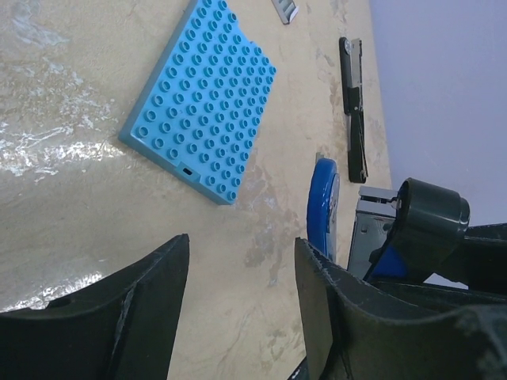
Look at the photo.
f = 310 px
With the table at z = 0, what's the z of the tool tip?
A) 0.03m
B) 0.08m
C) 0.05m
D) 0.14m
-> D)
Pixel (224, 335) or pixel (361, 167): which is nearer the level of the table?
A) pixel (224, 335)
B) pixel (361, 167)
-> A)
